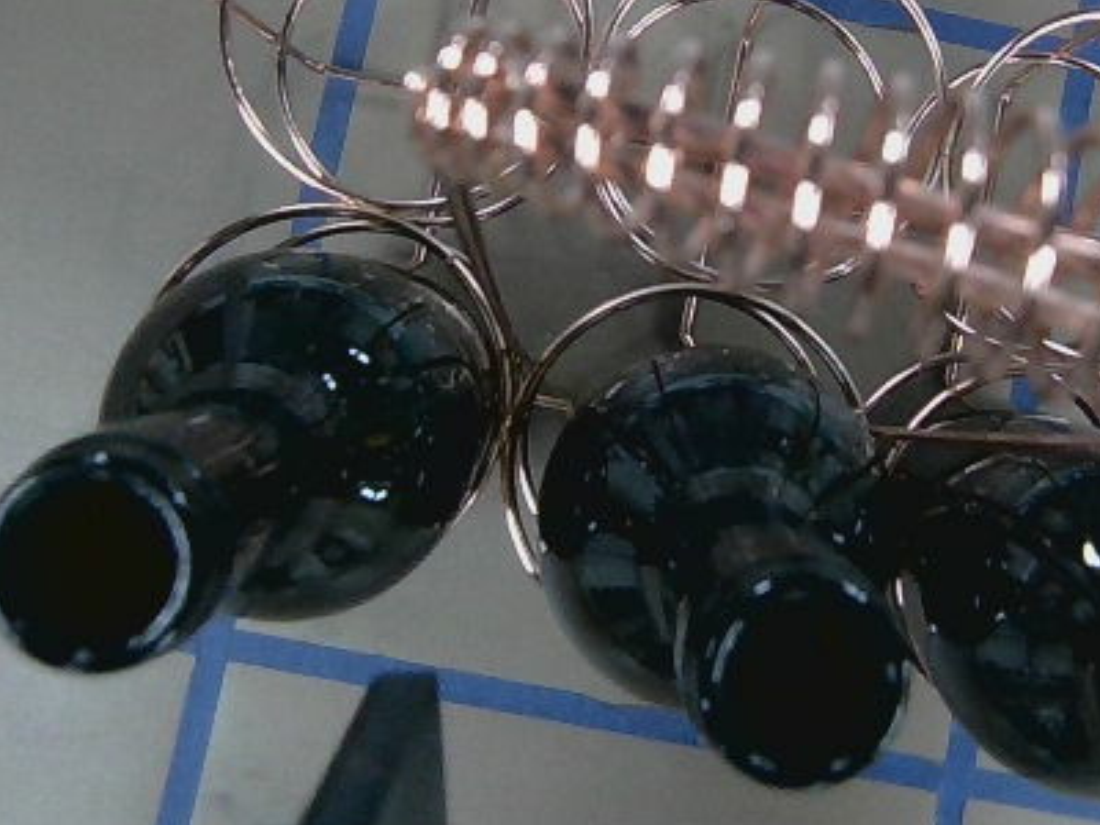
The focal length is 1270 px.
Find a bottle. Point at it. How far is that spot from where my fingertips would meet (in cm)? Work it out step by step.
Where the fingertips would meet: at (779, 709), depth ≈ 16.0 cm
Bottle: at (287, 446), depth ≈ 18.8 cm
Forward = object depth − fingertip depth = 18.8 − 16.0 = 2.8 cm
Right of the fingertips ≈ -7.1 cm
Down from the fingertips ≈ -2.8 cm
Distance = √(forward² + right² + down²) = √(2.8² + (-7.1)² + (-2.8)²) = 8.1 cm
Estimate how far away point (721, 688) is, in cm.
15.5
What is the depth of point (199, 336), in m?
0.236
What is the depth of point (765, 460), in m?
0.233
